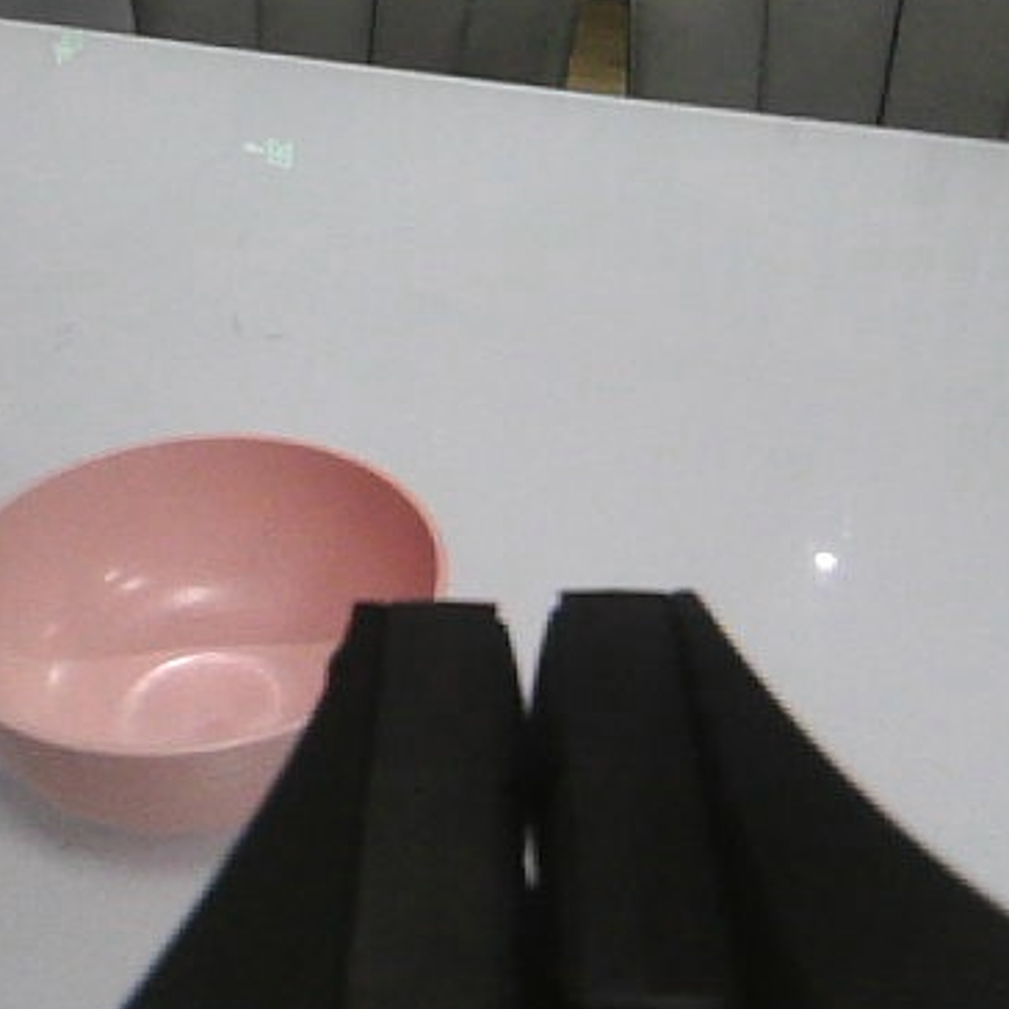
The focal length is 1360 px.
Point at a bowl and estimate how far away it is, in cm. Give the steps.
Position in the image: (136, 623)
Edges: (20, 778), (305, 444)
Apparent span = √((305 − 20)² + (778 − 444)²) = 439 px
Physical span ≈ 12.9 cm
Distance = focal length × physical span ÷ apparent span = 1360 × 12.9 ÷ 439 = 40.0 cm
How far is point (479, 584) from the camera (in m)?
0.462
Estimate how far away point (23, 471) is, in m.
0.507
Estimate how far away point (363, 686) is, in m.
0.097
